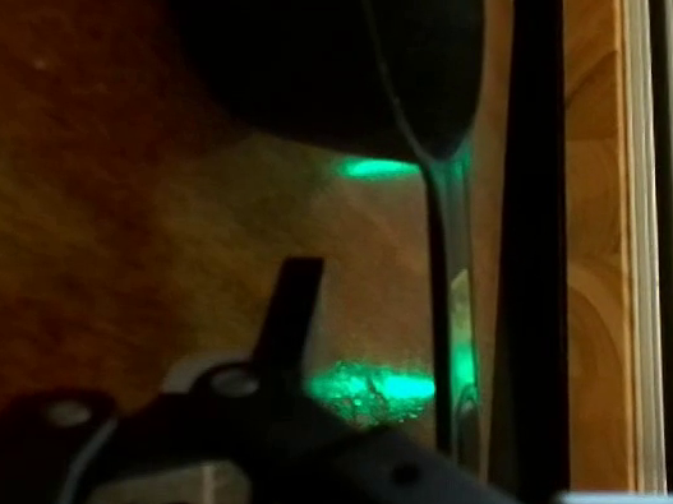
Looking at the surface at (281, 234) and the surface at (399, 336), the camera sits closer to the surface at (281, 234).
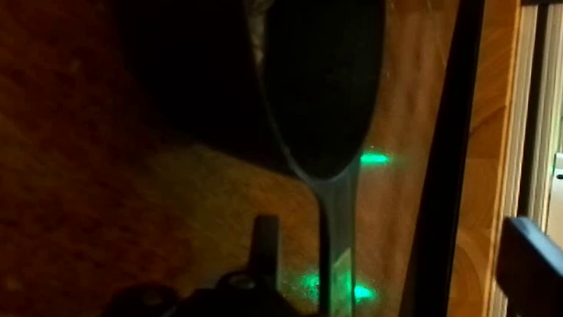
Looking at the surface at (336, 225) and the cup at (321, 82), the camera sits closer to the surface at (336, 225).
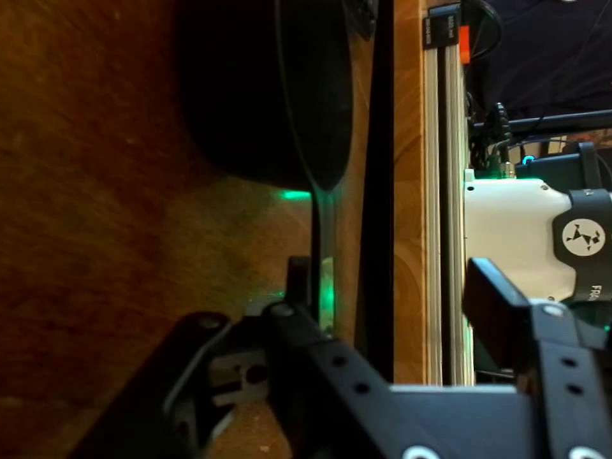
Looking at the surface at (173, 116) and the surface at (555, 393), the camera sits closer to the surface at (555, 393).
